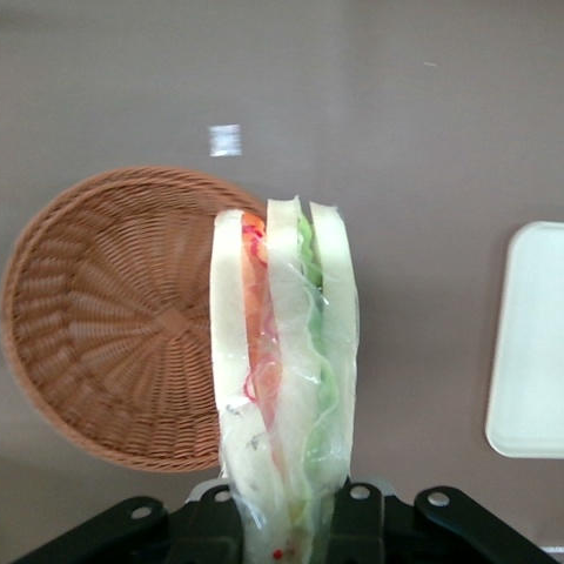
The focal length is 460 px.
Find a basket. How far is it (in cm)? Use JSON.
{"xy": [109, 323], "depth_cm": 46.0}
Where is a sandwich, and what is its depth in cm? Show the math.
Position in the image: (286, 376)
Edge pixels: (214, 384), (356, 378)
Size in the image = sqrt((356 - 214)**2 + (384 - 378)**2) = 142 px
True size ~ 3.6 cm
Distance from the camera = focal length * true size / size in the image = 460 * 3.6 / 142 = 11.7 cm
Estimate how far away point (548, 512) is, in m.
0.542
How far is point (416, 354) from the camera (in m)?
0.499
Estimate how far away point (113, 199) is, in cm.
41.4
